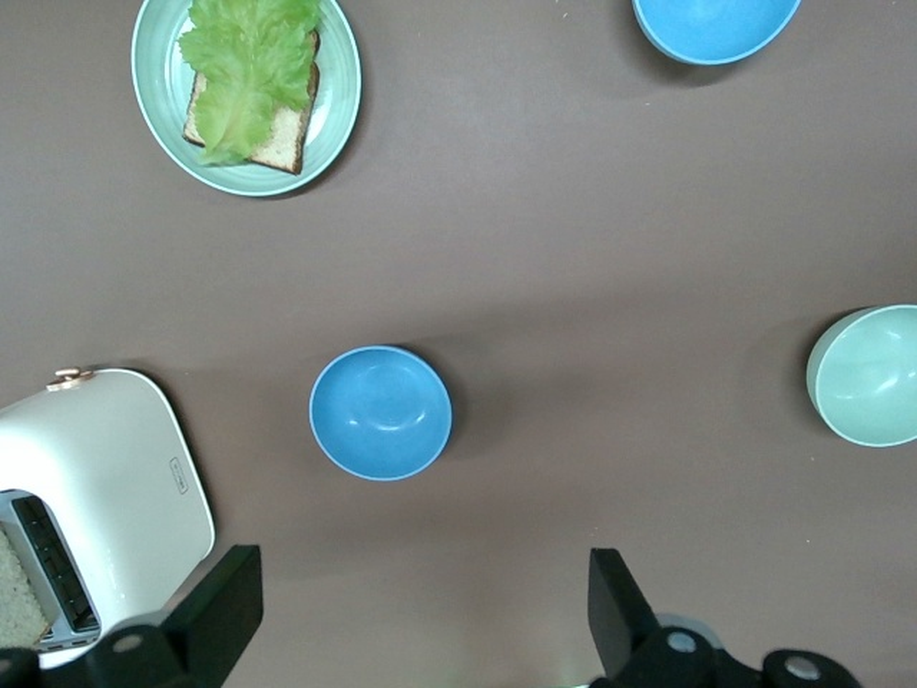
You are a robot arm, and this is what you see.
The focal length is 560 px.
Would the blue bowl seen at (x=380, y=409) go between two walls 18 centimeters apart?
Yes
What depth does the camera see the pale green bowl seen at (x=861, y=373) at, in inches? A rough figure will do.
21 inches
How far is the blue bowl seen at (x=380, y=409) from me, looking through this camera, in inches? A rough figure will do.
22 inches
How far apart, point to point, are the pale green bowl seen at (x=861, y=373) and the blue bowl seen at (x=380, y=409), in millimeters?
482 millimeters
